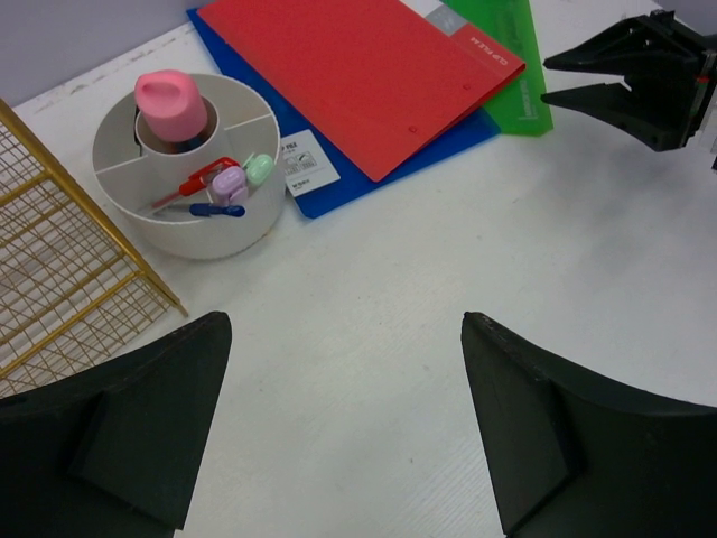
### Which one is closer to the lens, the pink-capped bottle @ (170, 105) or the round white organizer @ (213, 238), in this image?
The pink-capped bottle

### How wide is the pink-capped bottle @ (170, 105) from the gripper's point of view?
Roughly 42 mm

### Quick one: depth of the blue pen @ (215, 210)?
Roughly 304 mm

